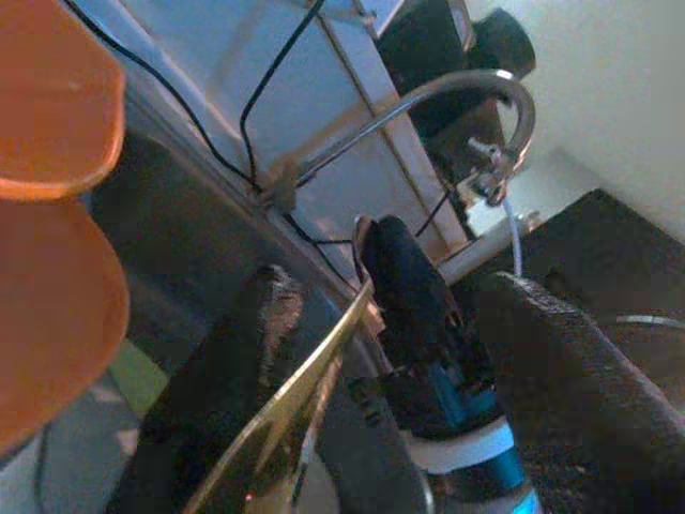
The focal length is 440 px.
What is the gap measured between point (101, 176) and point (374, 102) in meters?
0.453

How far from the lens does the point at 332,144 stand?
1.976 feet

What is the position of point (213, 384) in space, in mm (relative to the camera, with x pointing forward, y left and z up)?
(63, 20, -18)

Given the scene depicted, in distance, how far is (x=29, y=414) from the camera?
0.444ft

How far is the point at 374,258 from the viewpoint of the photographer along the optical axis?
22.3cm

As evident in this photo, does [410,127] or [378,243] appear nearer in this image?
[378,243]

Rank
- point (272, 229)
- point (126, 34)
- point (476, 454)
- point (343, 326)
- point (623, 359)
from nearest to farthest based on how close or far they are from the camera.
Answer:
1. point (623, 359)
2. point (343, 326)
3. point (476, 454)
4. point (126, 34)
5. point (272, 229)

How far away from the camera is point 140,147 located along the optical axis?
398 millimetres

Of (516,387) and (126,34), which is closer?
(516,387)

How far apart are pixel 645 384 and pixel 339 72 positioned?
0.537 meters

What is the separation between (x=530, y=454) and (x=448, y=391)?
129 mm

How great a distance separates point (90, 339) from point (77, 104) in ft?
0.354

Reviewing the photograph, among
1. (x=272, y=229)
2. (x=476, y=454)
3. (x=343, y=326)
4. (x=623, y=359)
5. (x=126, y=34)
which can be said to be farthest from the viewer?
(x=272, y=229)

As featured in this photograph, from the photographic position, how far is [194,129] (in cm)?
50.8

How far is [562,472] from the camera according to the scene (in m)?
0.065

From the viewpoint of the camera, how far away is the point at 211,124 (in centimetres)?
51.9

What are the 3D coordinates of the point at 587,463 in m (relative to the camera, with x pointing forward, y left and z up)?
(0.060, -0.034, -0.028)

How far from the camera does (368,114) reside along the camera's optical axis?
586mm

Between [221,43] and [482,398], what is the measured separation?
0.455m

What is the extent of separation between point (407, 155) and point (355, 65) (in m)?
0.164

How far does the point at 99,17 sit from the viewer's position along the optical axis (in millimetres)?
407

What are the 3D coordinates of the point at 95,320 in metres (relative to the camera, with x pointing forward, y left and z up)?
(0.180, 0.106, -0.024)

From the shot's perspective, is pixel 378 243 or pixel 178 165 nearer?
pixel 378 243
